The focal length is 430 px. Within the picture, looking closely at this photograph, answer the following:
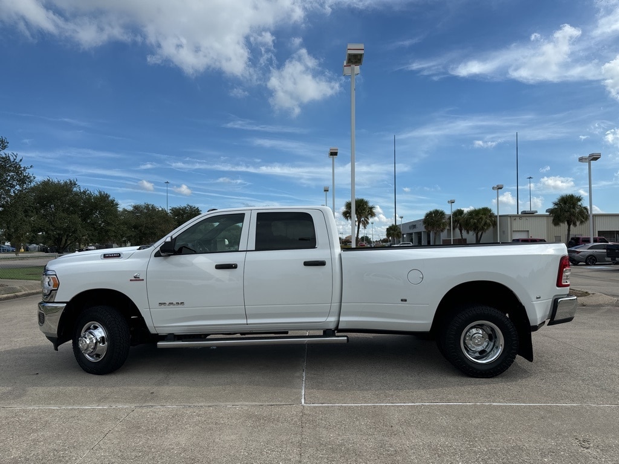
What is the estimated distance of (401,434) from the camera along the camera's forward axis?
3.53 metres

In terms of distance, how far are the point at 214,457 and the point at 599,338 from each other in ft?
21.5

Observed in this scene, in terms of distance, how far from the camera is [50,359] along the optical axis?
5934 mm

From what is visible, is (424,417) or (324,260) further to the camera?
(324,260)

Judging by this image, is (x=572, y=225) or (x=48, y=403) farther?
(x=572, y=225)

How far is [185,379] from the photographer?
4973mm

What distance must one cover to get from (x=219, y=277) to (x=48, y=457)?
2277 mm

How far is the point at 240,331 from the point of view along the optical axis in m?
5.08

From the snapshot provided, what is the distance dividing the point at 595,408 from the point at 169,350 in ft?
17.5

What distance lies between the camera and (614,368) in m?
5.25

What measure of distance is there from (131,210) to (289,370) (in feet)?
161

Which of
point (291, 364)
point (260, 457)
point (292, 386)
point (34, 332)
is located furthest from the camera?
point (34, 332)

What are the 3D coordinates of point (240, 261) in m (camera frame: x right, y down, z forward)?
(-0.80, 0.35, 5.00)

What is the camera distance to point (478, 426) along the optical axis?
3.65 meters

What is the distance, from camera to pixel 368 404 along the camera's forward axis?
4.16m

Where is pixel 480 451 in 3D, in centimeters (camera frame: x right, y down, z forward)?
(128, 165, 323)

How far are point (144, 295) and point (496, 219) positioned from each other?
56034mm

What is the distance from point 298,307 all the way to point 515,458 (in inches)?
102

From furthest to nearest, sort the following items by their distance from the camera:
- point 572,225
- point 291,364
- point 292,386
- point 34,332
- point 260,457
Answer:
point 572,225
point 34,332
point 291,364
point 292,386
point 260,457

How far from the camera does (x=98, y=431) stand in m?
3.64

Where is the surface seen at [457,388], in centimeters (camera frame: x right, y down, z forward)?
(158, 167, 457)

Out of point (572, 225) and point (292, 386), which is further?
point (572, 225)

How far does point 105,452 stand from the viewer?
329 cm
